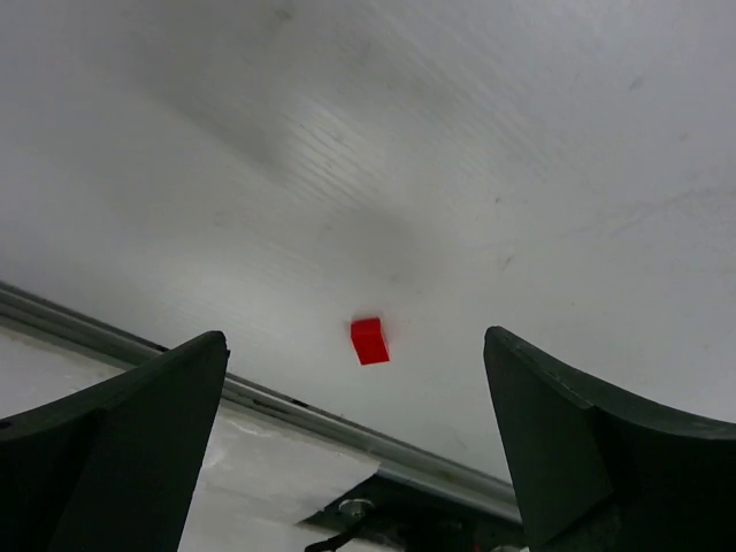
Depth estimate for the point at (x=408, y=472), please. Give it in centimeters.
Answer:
Approx. 34.6 centimeters
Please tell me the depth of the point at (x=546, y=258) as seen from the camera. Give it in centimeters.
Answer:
Approx. 21.5 centimeters
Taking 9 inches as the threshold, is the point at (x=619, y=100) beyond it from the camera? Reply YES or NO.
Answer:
NO
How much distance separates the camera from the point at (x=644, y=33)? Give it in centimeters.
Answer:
Approx. 15.1 centimeters
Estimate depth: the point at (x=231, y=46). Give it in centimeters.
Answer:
Approx. 15.2 centimeters
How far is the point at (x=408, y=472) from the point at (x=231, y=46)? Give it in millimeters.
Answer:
Approx. 307 millimeters
